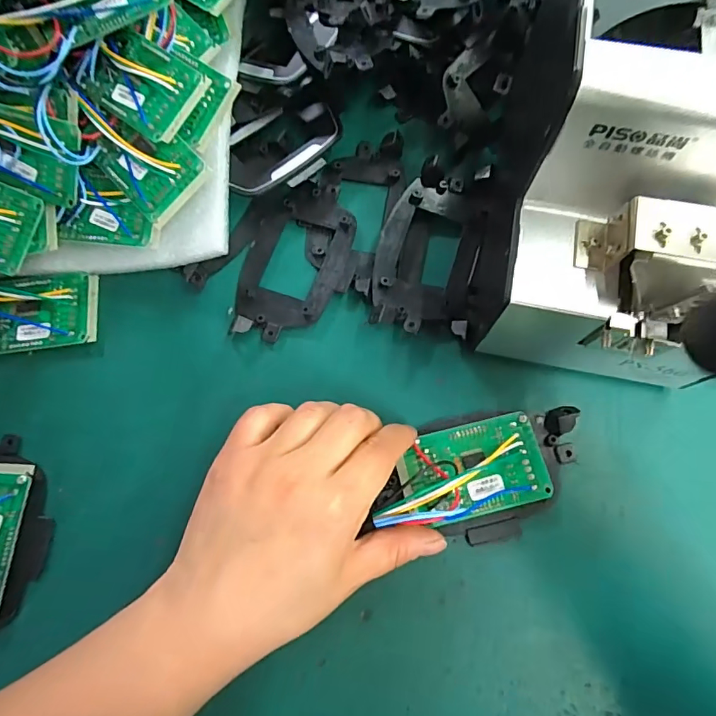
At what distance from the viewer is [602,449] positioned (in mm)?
274

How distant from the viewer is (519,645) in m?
0.246

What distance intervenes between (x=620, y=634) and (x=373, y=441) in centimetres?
16.8

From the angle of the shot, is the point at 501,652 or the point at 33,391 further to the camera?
the point at 33,391

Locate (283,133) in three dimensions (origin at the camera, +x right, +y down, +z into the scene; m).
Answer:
(-0.052, -0.157, 0.330)

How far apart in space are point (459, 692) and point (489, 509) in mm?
92

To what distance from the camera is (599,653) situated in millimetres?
244

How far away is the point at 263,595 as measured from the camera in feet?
0.640

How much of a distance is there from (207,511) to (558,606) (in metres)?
0.190

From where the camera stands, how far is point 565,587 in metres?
0.253

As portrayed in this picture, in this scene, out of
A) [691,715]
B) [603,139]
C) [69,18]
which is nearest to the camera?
[603,139]

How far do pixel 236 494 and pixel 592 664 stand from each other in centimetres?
20.3

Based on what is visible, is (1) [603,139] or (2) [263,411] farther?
(2) [263,411]

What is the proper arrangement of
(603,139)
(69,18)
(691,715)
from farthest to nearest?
(69,18) → (691,715) → (603,139)

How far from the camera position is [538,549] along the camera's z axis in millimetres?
258

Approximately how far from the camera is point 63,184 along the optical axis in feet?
0.946

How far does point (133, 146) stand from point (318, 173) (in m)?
0.115

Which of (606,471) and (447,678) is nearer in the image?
(447,678)

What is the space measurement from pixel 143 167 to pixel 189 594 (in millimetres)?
246

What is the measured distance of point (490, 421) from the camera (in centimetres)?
27.2

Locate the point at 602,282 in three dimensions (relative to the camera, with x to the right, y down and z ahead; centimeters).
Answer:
(11.3, -3.5, 21.6)

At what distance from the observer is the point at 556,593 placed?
0.827 ft

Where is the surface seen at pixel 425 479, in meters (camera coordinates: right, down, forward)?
(0.038, 0.067, 0.260)
